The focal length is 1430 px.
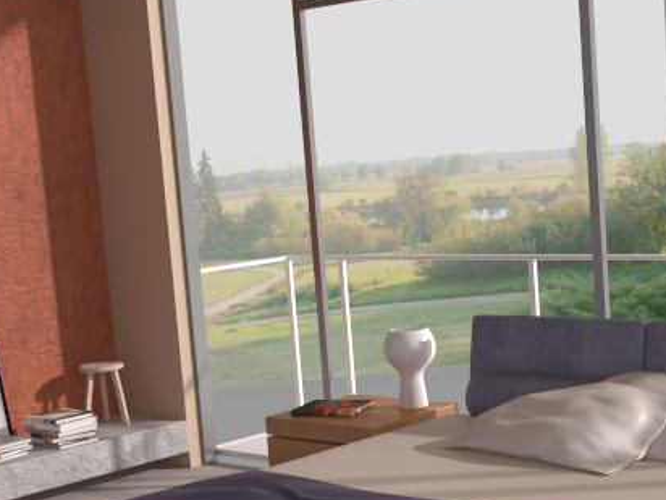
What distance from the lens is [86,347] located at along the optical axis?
26.6 ft

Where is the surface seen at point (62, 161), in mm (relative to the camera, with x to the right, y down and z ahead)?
(-1496, -488, 8019)

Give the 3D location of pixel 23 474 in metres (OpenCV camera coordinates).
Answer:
(-1.54, 1.12, 7.13)

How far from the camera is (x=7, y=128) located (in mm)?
7769

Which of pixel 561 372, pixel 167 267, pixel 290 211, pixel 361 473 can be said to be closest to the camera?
pixel 361 473

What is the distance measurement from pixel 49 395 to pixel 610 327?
3622 mm

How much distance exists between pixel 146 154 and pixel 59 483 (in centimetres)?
184

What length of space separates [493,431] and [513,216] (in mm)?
20396

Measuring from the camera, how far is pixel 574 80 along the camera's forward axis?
25242mm

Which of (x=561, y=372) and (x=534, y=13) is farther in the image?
(x=534, y=13)

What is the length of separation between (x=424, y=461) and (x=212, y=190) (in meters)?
19.9

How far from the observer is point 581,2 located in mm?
5941

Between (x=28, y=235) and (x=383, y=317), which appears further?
(x=383, y=317)

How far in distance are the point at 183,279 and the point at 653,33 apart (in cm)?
1905

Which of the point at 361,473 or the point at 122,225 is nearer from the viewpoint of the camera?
the point at 361,473

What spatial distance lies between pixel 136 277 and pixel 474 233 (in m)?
17.6

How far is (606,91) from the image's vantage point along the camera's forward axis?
25318 millimetres

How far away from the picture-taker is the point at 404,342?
6027 millimetres

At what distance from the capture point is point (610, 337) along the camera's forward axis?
5496 mm

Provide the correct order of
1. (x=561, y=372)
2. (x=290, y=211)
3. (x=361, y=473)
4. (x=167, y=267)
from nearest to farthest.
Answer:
(x=361, y=473)
(x=561, y=372)
(x=167, y=267)
(x=290, y=211)

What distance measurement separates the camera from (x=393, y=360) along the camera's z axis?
6.06 metres

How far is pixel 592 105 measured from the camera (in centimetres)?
595

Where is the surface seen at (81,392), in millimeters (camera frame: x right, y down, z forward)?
(-1417, 804, 8088)
